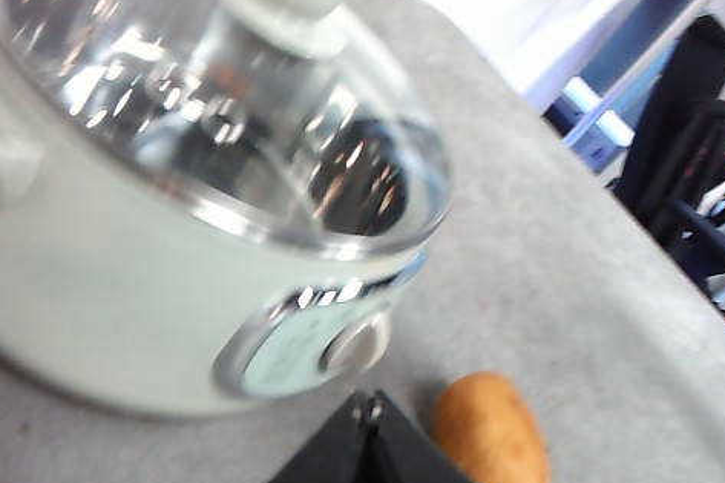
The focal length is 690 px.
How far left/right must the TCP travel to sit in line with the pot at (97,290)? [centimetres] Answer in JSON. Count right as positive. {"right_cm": -10.5}
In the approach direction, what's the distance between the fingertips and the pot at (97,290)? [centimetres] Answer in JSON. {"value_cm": 14.4}
